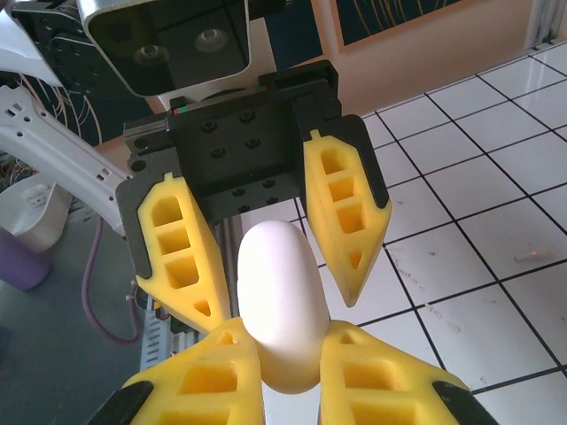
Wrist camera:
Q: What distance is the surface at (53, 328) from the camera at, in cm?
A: 56.7 centimetres
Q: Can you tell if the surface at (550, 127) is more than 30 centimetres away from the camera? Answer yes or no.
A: yes
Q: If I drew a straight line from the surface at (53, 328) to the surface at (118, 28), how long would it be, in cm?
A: 62.8 centimetres
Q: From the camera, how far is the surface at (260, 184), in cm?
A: 16.8 centimetres
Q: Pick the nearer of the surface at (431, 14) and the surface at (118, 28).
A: the surface at (118, 28)
